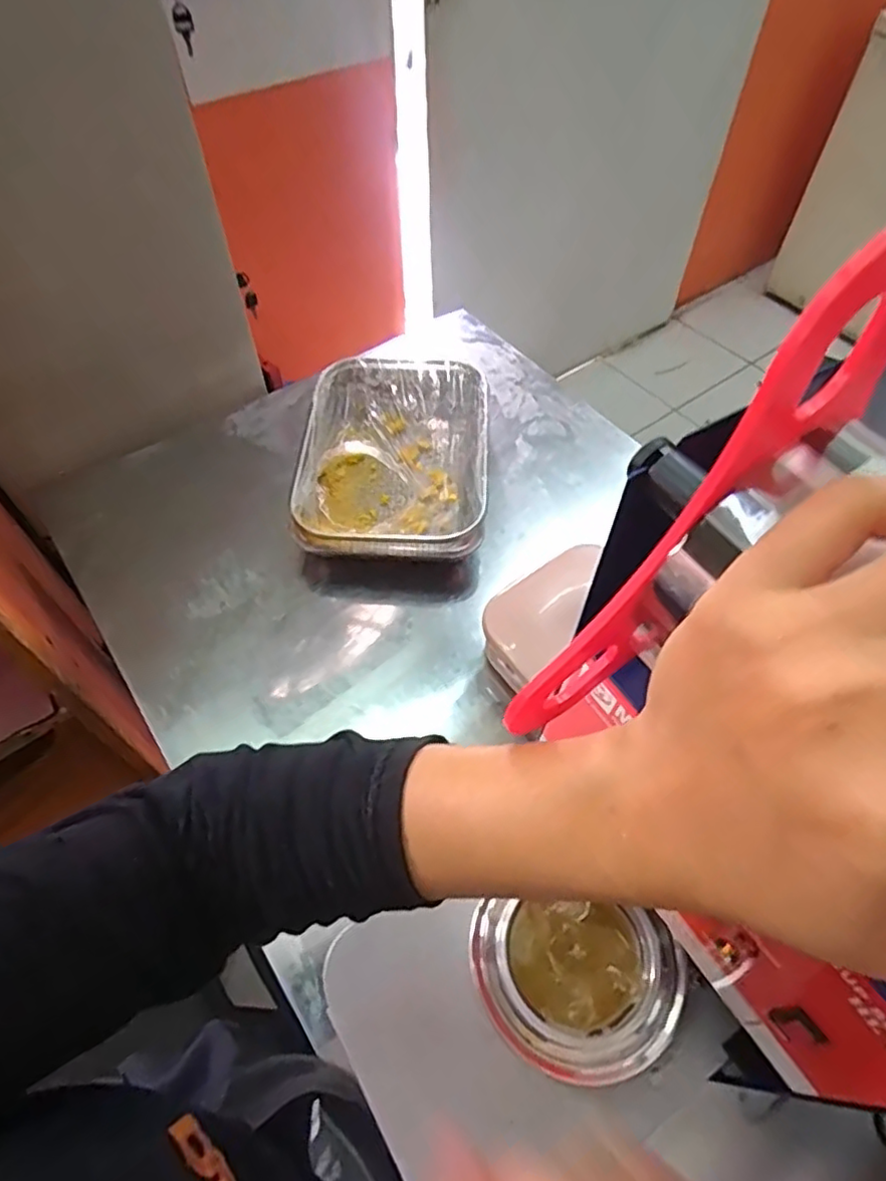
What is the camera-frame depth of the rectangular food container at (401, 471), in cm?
76.1
